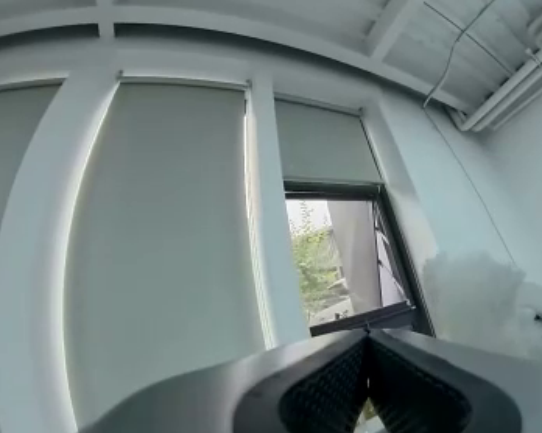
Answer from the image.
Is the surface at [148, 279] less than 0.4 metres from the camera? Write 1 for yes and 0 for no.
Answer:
0
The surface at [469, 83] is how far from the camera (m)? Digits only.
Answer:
1.486
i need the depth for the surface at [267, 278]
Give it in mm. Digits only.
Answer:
830
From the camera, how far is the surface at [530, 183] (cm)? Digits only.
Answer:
124.7
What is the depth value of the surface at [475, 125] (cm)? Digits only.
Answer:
158.5
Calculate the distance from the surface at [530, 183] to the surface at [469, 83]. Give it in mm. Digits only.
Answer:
1149
